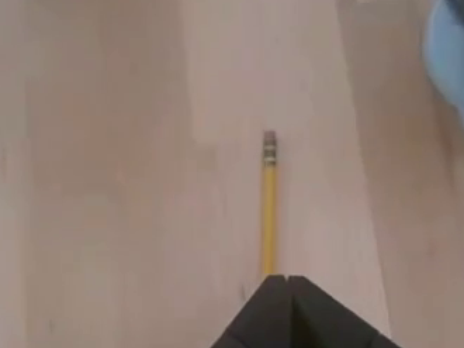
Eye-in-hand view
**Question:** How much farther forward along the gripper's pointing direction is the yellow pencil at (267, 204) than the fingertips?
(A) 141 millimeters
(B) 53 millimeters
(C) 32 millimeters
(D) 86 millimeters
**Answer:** (A)

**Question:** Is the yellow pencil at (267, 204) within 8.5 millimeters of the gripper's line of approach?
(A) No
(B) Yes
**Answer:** (A)

